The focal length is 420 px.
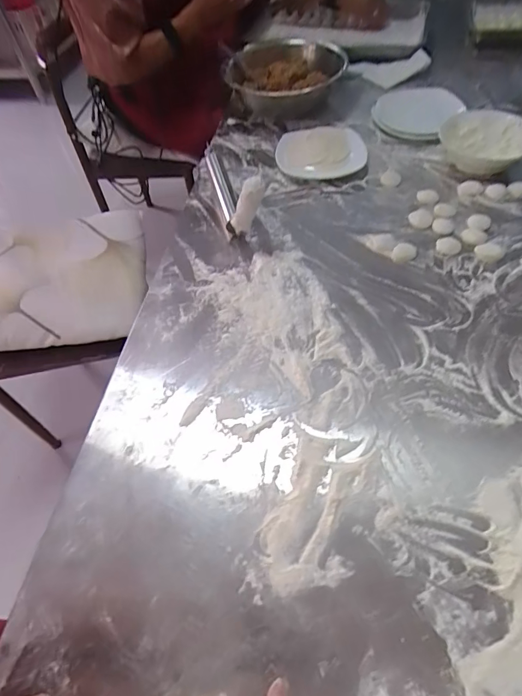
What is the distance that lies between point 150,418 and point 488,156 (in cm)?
79.5

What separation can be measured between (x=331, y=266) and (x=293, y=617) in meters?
0.511

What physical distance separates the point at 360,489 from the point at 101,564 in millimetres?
304

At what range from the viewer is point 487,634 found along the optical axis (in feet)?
1.327

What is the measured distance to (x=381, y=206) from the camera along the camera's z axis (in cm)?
78.5

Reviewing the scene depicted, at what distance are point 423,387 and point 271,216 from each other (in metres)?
0.431

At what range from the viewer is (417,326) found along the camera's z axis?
24.30 inches

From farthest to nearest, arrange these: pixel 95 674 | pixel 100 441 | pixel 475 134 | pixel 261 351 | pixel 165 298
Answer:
pixel 475 134
pixel 165 298
pixel 261 351
pixel 100 441
pixel 95 674

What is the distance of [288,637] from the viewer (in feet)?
1.355

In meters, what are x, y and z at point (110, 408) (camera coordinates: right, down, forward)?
(-0.210, 0.084, 0.583)

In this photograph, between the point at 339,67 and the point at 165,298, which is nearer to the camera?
the point at 165,298

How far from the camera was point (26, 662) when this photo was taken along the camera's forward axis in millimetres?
421

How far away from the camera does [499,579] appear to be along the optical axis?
1.404ft

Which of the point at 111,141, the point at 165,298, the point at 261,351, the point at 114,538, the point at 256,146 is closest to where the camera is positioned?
the point at 114,538

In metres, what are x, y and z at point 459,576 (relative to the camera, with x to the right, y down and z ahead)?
(0.205, 0.236, 0.433)

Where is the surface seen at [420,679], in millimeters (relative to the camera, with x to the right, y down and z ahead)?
(148, 309, 390)

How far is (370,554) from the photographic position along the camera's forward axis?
44.7 centimetres

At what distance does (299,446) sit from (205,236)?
45.7 centimetres

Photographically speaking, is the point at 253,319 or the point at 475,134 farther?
the point at 475,134

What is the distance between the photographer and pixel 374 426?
53.5cm

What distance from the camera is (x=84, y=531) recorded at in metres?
0.486

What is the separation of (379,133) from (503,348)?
24.24 inches
